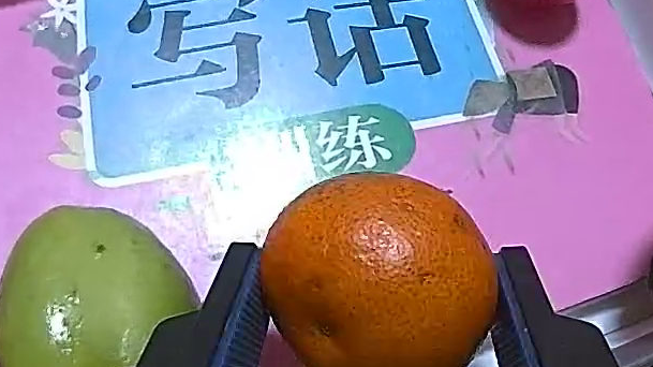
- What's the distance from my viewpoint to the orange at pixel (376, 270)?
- 99mm
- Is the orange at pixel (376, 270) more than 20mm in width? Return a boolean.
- true
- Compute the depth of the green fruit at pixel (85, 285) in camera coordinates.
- 105mm
